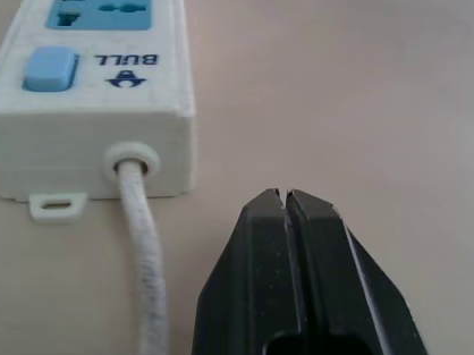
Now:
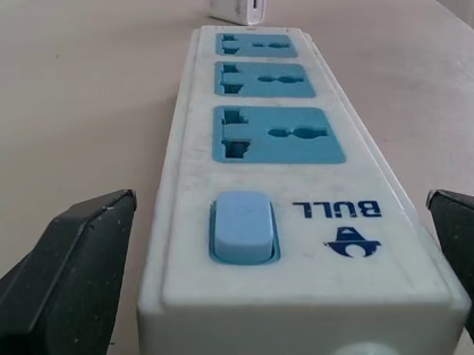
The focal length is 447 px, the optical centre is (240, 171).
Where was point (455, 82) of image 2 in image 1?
out of view
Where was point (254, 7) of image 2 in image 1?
out of view
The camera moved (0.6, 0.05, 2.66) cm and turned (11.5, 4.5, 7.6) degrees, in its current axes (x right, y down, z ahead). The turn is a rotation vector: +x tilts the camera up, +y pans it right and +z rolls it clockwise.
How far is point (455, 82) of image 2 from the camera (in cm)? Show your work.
Same point in image 1: out of view, so can't triangulate
Depth by eye ≈ 25.8 cm
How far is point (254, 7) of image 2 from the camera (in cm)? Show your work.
Same point in image 1: out of view, so can't triangulate
Depth by eye ≈ 33.7 cm
